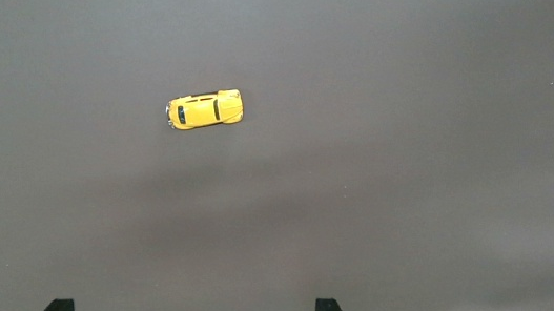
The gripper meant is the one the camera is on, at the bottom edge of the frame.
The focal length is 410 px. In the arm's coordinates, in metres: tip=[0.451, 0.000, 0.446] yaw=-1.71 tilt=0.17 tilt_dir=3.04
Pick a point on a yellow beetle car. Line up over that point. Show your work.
Yellow beetle car: at (193, 110)
Spot straight below the gripper: (212, 117)
Gap right in the image ≈ -0.025 m
Gap up in the image ≈ 0.011 m
Image right, in the arm's axes = (cos(yaw), sin(yaw)) = (cos(-1.71), sin(-1.71)) = (-0.139, -0.990)
Image up, in the arm's axes = (-sin(yaw), cos(yaw)) = (0.990, -0.139)
Move = gap right * image right + gap up * image up = -0.025 * (-0.139, -0.990) + 0.011 * (0.990, -0.139) = (0.014, 0.023) m
Target = tip + move = (0.451, 0.000) + (0.014, 0.023) = (0.465, 0.023) m
Distance to move = sqrt(0.014^2 + 0.023^2) = 0.027 m
Lined up already (within 0.02 m)? 0.027 >= 0.02, so no
